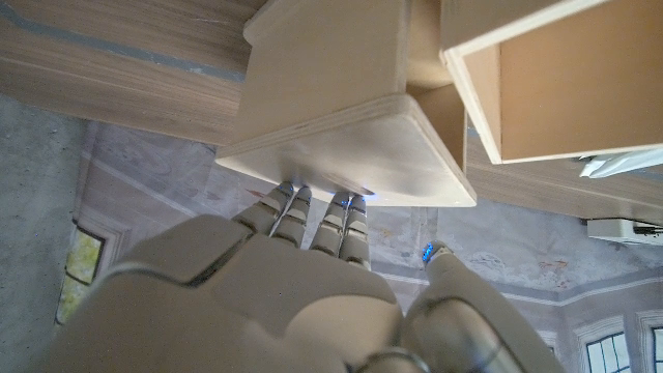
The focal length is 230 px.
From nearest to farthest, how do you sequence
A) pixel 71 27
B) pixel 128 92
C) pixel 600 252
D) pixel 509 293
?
pixel 71 27 → pixel 128 92 → pixel 509 293 → pixel 600 252

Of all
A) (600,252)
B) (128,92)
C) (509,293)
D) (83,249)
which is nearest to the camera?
(128,92)

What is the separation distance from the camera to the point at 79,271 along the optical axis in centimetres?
40.3

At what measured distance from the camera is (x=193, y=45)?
0.193m

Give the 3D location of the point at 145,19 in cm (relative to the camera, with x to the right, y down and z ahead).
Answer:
(-14.5, -12.4, 17.6)

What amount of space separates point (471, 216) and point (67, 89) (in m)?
0.754

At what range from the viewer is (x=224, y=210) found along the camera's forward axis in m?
0.458

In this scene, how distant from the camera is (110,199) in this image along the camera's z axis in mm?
428

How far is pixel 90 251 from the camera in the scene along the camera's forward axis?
409 millimetres

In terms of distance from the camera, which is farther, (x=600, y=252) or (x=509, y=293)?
(x=600, y=252)

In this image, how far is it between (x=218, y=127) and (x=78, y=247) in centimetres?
34.4

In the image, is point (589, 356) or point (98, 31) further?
point (589, 356)

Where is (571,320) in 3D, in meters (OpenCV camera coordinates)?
(0.600, 0.296, 0.585)

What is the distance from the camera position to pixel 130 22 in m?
0.181

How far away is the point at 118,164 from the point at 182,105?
269 millimetres

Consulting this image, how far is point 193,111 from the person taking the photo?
29.8 cm

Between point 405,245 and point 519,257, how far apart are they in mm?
313

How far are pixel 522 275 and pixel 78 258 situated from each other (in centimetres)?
93.9

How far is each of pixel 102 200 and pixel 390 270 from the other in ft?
1.886

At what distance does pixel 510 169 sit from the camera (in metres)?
0.337

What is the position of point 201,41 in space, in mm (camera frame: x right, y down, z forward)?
(-110, -116, 190)

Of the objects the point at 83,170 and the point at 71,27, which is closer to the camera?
the point at 71,27

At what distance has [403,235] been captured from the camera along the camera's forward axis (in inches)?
20.80
